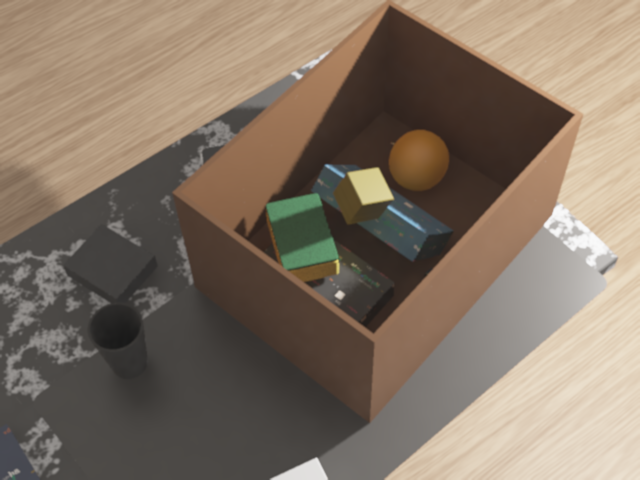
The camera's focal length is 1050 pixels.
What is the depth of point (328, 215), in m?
1.453
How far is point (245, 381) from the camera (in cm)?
132.5
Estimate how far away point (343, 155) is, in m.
1.508
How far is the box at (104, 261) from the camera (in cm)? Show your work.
Physical size ~ 9.7 cm
Opposite edges: (80, 246), (140, 284)
Apparent size = sqrt((140 - 80)**2 + (284 - 246)**2) = 71 px
Depth = focal length * physical size / apparent size = 1050 * 9.7 / 71 = 143.5 cm
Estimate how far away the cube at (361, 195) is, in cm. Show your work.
Physical size ~ 6.4 cm
Opposite edges: (339, 207), (385, 184)
Apparent size = sqrt((385 - 339)**2 + (207 - 184)**2) = 51 px
Depth = focal length * physical size / apparent size = 1050 * 6.4 / 51 = 131.8 cm
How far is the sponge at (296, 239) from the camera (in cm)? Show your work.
Physical size ~ 7.3 cm
Opposite edges: (274, 246), (329, 231)
Apparent size = sqrt((329 - 274)**2 + (246 - 231)**2) = 57 px
Depth = focal length * physical size / apparent size = 1050 * 7.3 / 57 = 134.5 cm
